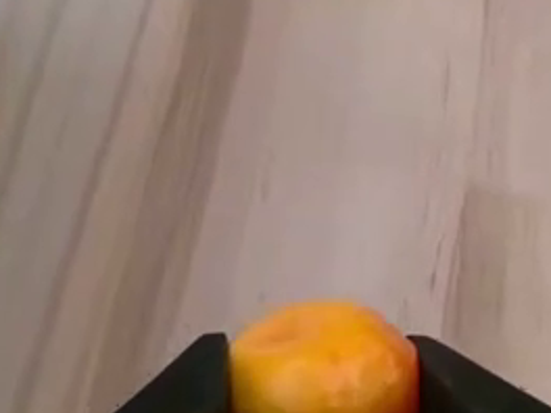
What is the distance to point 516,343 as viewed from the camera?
0.275 meters

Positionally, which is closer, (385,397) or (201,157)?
(385,397)

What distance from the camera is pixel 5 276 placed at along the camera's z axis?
27.4cm

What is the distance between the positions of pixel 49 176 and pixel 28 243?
0.103ft

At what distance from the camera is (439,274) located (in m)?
0.284

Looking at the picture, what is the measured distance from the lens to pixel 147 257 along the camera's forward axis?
280 mm

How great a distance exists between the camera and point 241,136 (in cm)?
30.4

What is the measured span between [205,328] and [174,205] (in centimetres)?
5.6

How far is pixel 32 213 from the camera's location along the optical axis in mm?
285

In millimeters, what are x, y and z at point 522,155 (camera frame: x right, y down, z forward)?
(110, -23, 307)

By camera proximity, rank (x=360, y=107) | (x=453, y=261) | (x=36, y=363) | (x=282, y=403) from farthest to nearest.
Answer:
(x=360, y=107)
(x=453, y=261)
(x=36, y=363)
(x=282, y=403)

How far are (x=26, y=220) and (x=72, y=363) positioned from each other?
0.216 feet

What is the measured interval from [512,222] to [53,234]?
0.196 metres

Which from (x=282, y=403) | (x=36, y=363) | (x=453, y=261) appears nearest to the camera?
(x=282, y=403)

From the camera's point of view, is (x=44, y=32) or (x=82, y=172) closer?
(x=82, y=172)

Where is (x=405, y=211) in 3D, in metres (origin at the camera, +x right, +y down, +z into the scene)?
(0.056, 0.003, 0.294)

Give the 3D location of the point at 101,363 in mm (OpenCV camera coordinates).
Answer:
(-69, 62, 262)

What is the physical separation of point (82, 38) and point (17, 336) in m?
0.142

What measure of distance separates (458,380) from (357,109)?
0.237 meters

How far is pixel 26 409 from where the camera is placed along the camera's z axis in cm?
25.4

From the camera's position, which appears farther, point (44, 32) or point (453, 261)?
point (44, 32)

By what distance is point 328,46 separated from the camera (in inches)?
12.76

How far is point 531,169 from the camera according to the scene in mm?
305
